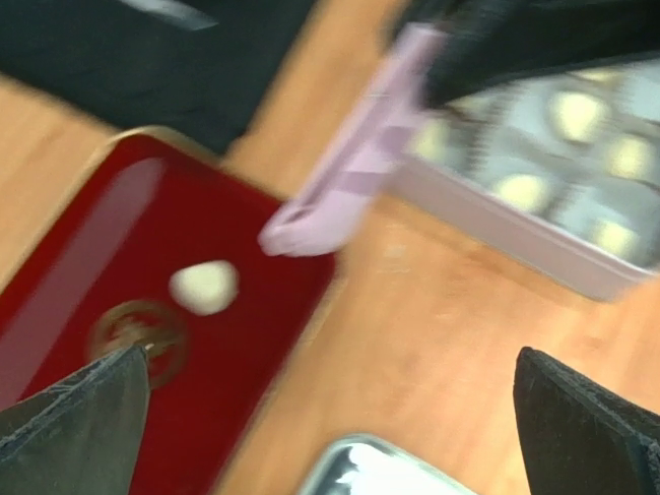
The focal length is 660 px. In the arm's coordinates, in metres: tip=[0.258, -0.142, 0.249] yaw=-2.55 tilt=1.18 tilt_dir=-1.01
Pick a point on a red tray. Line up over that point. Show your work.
Red tray: pixel (159, 217)
Going straight down, the gripper lands at: (303, 441)
Offset right in the picture ≈ -0.092 m
Offset up in the picture ≈ 0.133 m
Picture right, in the arm's axes = (cos(yaw), sin(yaw)) = (cos(-2.55), sin(-2.55)) = (-0.830, -0.558)
Picture up, in the arm's axes = (-sin(yaw), cos(yaw)) = (0.558, -0.830)
Move = offset right × picture right + offset up × picture up = -0.092 × (-0.830, -0.558) + 0.133 × (0.558, -0.830) = (0.151, -0.059) m
New position = tip + move = (0.258, -0.142) + (0.151, -0.059) = (0.409, -0.201) m
Distance to move = √(0.151² + (-0.059)²) = 0.162 m
Already lined up (within 0.02 m)? 0.162 ≥ 0.02, so no
